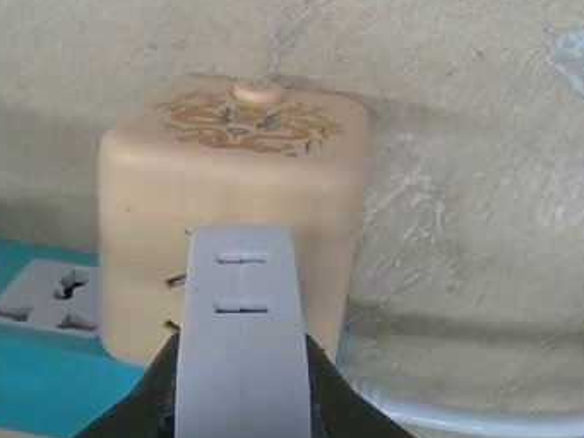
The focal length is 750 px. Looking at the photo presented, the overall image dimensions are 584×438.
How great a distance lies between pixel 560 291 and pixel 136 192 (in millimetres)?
127

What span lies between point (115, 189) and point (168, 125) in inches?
0.73

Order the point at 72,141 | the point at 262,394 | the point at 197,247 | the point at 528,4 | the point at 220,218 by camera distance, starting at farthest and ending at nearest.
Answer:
the point at 72,141
the point at 528,4
the point at 220,218
the point at 197,247
the point at 262,394

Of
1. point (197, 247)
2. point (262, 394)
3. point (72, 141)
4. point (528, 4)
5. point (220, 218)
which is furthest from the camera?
point (72, 141)

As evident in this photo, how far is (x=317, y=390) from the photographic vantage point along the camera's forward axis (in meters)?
0.11

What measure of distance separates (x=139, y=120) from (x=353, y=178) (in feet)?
0.16

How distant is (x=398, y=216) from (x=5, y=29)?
0.12 metres

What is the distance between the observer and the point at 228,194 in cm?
15.1

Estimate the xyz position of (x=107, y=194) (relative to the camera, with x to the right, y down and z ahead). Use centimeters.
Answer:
(-3.9, -0.5, 15.6)

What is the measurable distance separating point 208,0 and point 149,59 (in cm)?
2.3

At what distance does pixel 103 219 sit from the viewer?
0.16 m

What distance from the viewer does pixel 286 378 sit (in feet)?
0.34

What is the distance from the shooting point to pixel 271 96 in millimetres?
182

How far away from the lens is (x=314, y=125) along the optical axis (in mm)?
171

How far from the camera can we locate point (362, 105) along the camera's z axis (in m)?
0.19

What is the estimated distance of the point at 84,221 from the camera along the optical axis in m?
0.23

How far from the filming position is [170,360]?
122mm

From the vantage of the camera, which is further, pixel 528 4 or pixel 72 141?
pixel 72 141

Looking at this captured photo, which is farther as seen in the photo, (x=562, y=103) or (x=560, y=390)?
(x=560, y=390)

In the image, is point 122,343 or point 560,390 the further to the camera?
point 560,390

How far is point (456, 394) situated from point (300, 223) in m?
0.11

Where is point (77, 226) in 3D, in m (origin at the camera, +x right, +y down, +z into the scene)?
(-0.067, 0.002, 0.227)

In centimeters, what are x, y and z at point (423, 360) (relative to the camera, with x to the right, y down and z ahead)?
(4.0, 4.4, 23.1)
